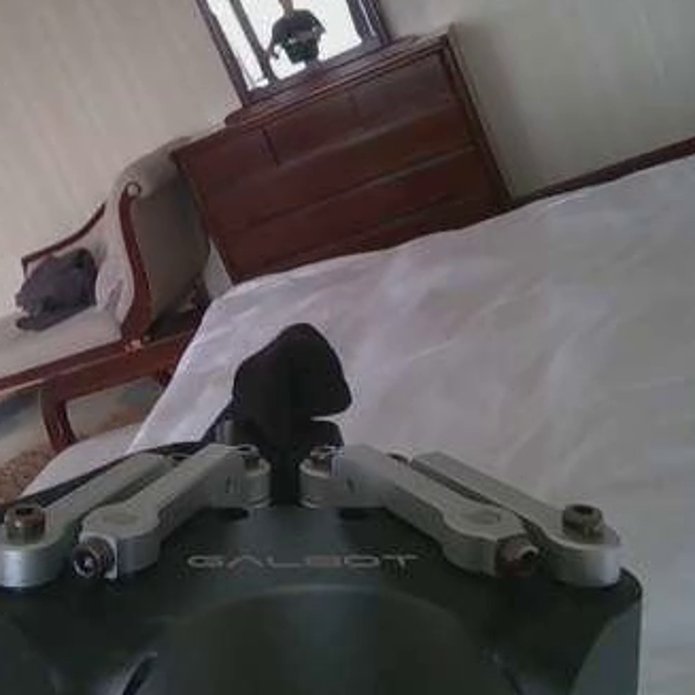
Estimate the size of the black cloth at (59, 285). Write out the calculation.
Physical size ≈ 39.3 cm
Endpoints: (20, 307), (96, 266)
Apparent size = √((96 − 20)² + (307 − 266)²) = 86 px
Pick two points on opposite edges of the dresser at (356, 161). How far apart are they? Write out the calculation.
Physical size ≈ 114.0 cm
Endpoints: (202, 218), (478, 117)
Apparent size = √((478 − 202)² + (218 − 117)²) = 294 px
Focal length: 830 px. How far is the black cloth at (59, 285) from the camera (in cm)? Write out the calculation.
Distance from the camera = focal length × physical size ÷ apparent size = 830 × 39.3 ÷ 86 = 379.3 cm
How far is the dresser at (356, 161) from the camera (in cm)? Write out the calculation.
Distance from the camera = focal length × physical size ÷ apparent size = 830 × 114.0 ÷ 294 = 321.8 cm
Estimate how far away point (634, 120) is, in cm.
330.2
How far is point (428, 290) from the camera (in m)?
1.360
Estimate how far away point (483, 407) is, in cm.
95.6
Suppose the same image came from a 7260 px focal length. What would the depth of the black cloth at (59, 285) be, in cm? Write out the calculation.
Distance from the camera = focal length × physical size ÷ apparent size = 7260 × 39.3 ÷ 86 = 3317.7 cm
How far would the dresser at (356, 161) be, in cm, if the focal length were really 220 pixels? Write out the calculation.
Distance from the camera = focal length × physical size ÷ apparent size = 220 × 114.0 ÷ 294 = 85.3 cm
